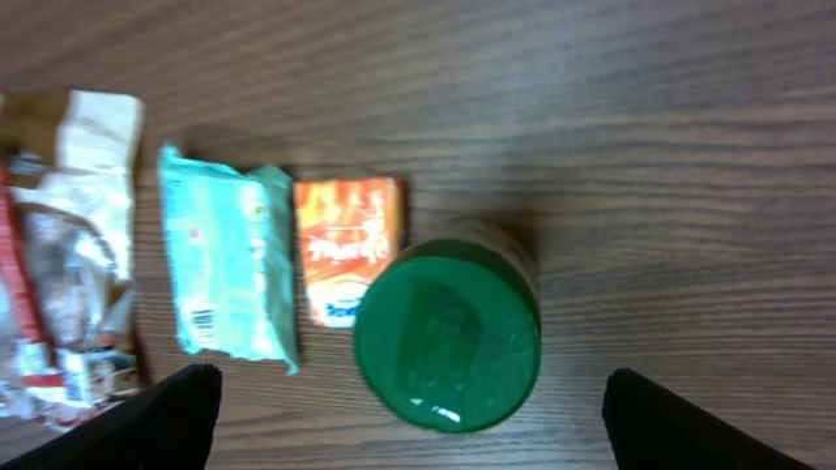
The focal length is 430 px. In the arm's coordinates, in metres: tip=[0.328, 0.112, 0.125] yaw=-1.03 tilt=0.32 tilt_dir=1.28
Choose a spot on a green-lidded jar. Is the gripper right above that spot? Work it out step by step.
Green-lidded jar: pixel (448, 313)
Spot straight below the gripper: (447, 310)
Gap right in the picture ≈ 0.000 m
Gap up in the picture ≈ -0.001 m
Picture right, in the arm's axes = (cos(yaw), sin(yaw)) = (cos(-1.03), sin(-1.03)) = (0.515, -0.857)
Picture up, in the arm's axes = (-sin(yaw), cos(yaw)) = (0.857, 0.515)
Move = gap right · picture right + gap up · picture up = 0.000 · (0.515, -0.857) + (-0.001) · (0.857, 0.515) = (-0.001, -0.001) m
New position = tip + move = (0.328, 0.112) + (-0.001, -0.001) = (0.327, 0.111) m
Distance to move = √((-0.001)² + (-0.001)²) = 0.001 m
Lined up (within 0.02 m)? 0.001 < 0.02, so yes
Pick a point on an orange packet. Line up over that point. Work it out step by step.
Orange packet: pixel (349, 209)
Spot straight below the gripper: (447, 310)
Gap right in the picture ≈ -0.056 m
Gap up in the picture ≈ 0.025 m
Picture right, in the arm's axes = (cos(yaw), sin(yaw)) = (cos(-1.03), sin(-1.03)) = (0.515, -0.857)
Picture up, in the arm's axes = (-sin(yaw), cos(yaw)) = (0.857, 0.515)
Move = gap right · picture right + gap up · picture up = -0.056 · (0.515, -0.857) + 0.025 · (0.857, 0.515) = (-0.007, 0.061) m
New position = tip + move = (0.328, 0.112) + (-0.007, 0.061) = (0.321, 0.173) m
Distance to move = √((-0.007)² + 0.061²) = 0.061 m
Lined up before the move (within 0.02 m)? 0.061 ≥ 0.02, so no
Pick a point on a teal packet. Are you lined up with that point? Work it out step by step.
Teal packet: pixel (227, 209)
Spot straight below the gripper: (447, 310)
Gap right in the picture ≈ -0.122 m
Gap up in the picture ≈ 0.023 m
Picture right, in the arm's axes = (cos(yaw), sin(yaw)) = (cos(-1.03), sin(-1.03)) = (0.515, -0.857)
Picture up, in the arm's axes = (-sin(yaw), cos(yaw)) = (0.857, 0.515)
Move = gap right · picture right + gap up · picture up = -0.122 · (0.515, -0.857) + 0.023 · (0.857, 0.515) = (-0.043, 0.116) m
New position = tip + move = (0.328, 0.112) + (-0.043, 0.116) = (0.285, 0.228) m
Distance to move = √((-0.043)² + 0.116²) = 0.124 m
Lined up (within 0.02 m)? 0.124 ≥ 0.02, so no
